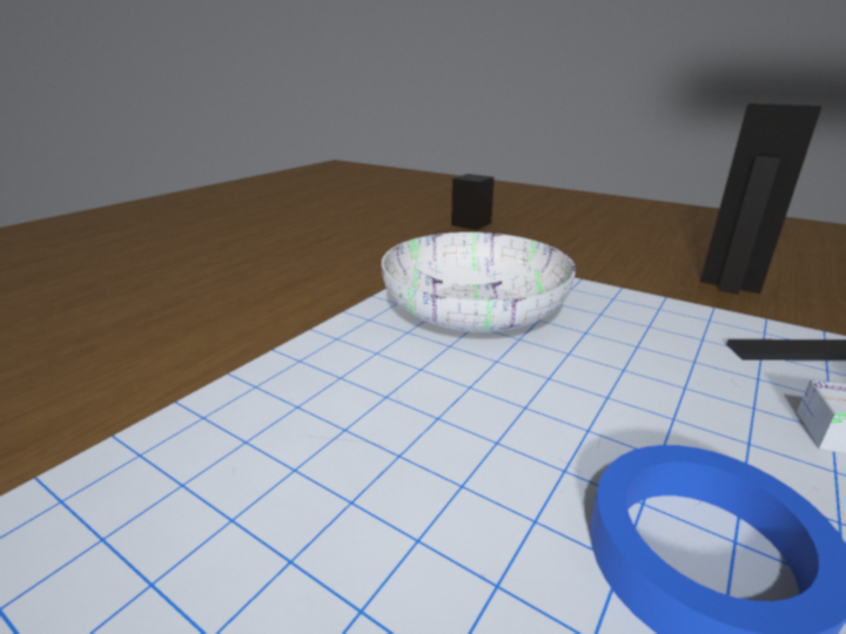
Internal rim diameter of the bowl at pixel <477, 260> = 17.0cm
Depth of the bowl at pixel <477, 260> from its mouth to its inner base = 4.5cm
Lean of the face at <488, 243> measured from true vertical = 9°
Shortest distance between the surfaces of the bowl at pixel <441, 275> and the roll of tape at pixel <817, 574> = 14.9cm
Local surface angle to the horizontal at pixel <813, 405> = 90°
